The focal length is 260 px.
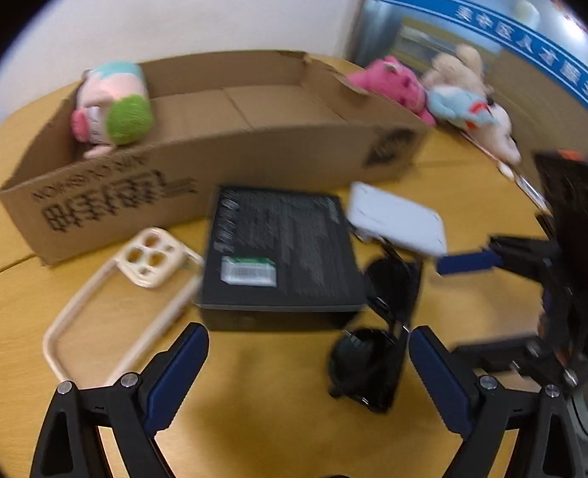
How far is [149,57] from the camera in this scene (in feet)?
2.012

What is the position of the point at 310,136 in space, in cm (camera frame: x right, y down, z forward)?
(1.3, -8.3, 20.0)

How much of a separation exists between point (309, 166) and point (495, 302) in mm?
246

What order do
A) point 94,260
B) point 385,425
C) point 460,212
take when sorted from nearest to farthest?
point 385,425, point 94,260, point 460,212

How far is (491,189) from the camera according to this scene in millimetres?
390

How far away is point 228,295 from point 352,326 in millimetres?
95

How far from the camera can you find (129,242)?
196 mm

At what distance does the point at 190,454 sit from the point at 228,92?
0.500 m

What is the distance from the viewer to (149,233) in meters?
0.192

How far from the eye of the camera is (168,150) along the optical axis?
6.07 inches

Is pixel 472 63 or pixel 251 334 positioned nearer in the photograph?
pixel 251 334

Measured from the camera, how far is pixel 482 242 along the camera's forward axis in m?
0.277

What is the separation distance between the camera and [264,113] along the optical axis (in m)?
0.369

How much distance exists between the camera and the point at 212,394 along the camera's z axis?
13.6 centimetres

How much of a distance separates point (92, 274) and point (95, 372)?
0.272ft

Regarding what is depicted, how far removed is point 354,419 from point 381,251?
149 mm

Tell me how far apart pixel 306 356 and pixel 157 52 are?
95.2 centimetres

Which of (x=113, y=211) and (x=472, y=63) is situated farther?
(x=472, y=63)

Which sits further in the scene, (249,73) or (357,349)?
(249,73)

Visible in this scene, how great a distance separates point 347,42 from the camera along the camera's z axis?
0.896 metres

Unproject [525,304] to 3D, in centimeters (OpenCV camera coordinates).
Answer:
(28.7, 7.8, 22.1)

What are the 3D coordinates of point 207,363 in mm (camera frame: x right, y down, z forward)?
(-56, 79, 149)

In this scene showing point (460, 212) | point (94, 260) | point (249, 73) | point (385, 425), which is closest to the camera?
point (385, 425)
